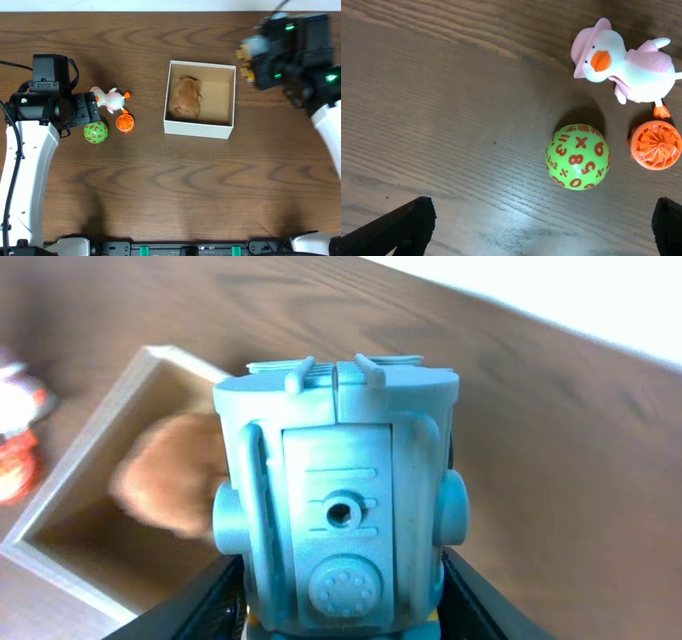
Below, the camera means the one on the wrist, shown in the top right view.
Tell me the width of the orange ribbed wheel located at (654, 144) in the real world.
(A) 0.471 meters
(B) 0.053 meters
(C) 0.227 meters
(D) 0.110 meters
(B)
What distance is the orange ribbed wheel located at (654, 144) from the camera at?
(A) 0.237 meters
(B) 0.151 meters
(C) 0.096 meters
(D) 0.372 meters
(A)
